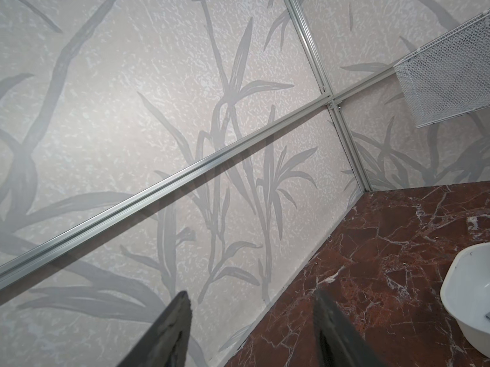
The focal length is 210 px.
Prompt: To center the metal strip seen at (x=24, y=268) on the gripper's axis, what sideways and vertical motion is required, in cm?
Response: 35.4 cm to the left, 17.9 cm down

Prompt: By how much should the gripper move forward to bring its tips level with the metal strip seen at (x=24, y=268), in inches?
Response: 7.3 in

